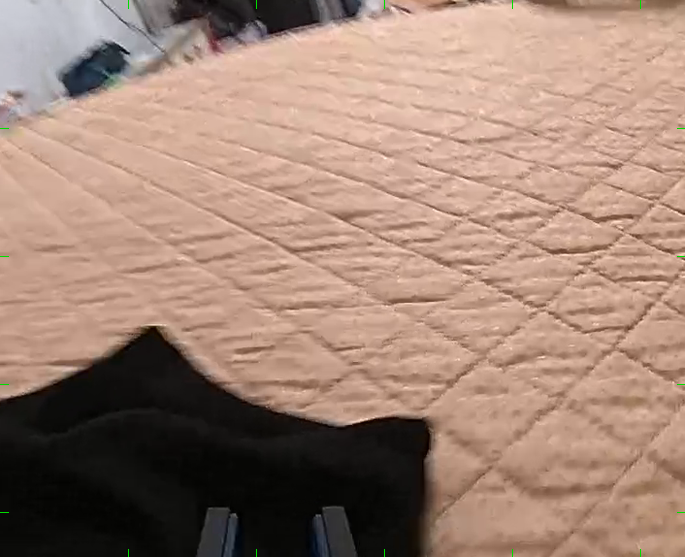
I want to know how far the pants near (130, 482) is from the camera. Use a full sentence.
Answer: Judging by eye, the pants near (130, 482) are 5.6 inches from the camera.
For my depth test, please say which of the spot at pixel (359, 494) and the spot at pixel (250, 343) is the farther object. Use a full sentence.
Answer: Seen from the camera, of the spot at pixel (359, 494) and the spot at pixel (250, 343) the further one is the spot at pixel (250, 343).
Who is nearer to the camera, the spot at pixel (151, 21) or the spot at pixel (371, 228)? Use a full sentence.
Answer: Measured from the camera, the closer of the spot at pixel (151, 21) and the spot at pixel (371, 228) is the spot at pixel (371, 228).
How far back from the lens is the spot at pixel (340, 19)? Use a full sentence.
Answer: The depth of the spot at pixel (340, 19) is 151.6 inches.
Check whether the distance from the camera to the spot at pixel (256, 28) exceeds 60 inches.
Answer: yes
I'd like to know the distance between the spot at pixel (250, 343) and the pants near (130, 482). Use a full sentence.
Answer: The 3D distance between the spot at pixel (250, 343) and the pants near (130, 482) comes to 3.4 inches.
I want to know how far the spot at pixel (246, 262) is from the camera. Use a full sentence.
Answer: The depth of the spot at pixel (246, 262) is 10.5 inches.
